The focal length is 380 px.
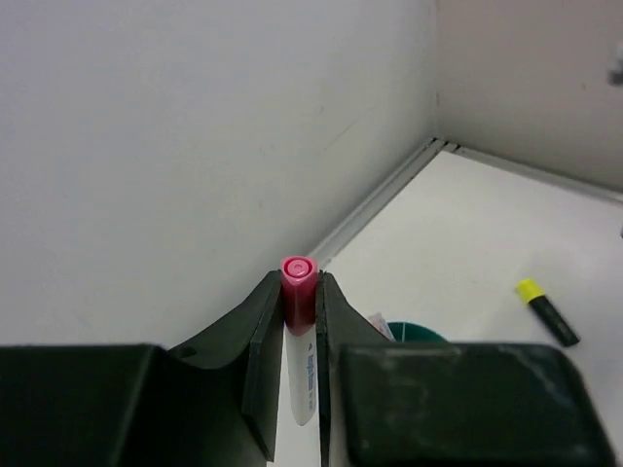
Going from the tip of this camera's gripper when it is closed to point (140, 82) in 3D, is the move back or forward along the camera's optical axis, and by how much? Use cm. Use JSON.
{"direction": "forward", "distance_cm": 25.1}

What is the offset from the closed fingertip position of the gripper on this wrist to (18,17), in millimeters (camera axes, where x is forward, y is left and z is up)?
(164, 238, 197)

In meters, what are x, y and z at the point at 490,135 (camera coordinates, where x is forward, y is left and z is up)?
(0.843, -0.389, 0.218)

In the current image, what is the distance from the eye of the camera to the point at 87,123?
1.239ft

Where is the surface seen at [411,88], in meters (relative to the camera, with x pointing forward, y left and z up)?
(0.779, -0.197, 0.299)

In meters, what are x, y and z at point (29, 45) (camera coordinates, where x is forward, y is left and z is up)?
(0.324, 0.245, 0.162)

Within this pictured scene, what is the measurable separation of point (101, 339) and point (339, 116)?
1.611 feet

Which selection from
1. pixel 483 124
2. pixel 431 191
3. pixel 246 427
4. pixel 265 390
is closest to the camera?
pixel 246 427

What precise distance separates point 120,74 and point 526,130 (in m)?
0.748

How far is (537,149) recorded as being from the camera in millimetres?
789

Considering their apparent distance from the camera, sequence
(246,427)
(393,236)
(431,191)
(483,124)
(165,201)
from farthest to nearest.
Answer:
(483,124) > (431,191) > (393,236) > (165,201) > (246,427)

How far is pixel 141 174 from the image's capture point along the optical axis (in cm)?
44.0

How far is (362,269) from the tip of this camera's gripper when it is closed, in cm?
50.8

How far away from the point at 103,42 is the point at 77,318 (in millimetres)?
308

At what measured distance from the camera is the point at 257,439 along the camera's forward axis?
7.9 cm

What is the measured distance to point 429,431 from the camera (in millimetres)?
30

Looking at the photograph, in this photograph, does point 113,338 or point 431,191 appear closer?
point 113,338

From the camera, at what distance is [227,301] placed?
627 mm

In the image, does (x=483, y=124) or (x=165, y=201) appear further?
(x=483, y=124)

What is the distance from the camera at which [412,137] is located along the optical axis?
853 mm

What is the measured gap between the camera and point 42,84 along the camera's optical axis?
1.117 feet

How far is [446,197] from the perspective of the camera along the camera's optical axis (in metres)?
0.727

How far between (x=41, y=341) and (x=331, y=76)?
532 millimetres

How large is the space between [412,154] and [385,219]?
0.241 metres

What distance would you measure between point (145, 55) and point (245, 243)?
0.991ft

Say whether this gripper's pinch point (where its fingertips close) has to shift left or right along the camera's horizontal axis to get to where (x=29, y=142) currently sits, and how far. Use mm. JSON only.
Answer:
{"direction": "left", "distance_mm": 257}

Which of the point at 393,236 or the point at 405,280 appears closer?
the point at 405,280
